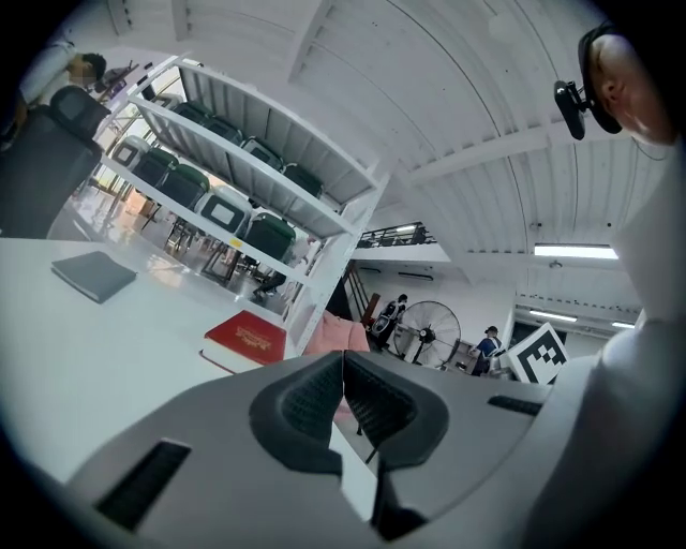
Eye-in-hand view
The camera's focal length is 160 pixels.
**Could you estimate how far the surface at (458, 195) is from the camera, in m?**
Around 1.951 m

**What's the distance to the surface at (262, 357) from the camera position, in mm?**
Around 320 mm

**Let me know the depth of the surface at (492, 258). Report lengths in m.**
Around 2.616 m

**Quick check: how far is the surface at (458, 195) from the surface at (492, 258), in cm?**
Around 173.9 cm

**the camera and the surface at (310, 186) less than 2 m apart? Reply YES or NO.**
YES

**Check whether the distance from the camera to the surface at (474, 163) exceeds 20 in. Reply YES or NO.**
YES

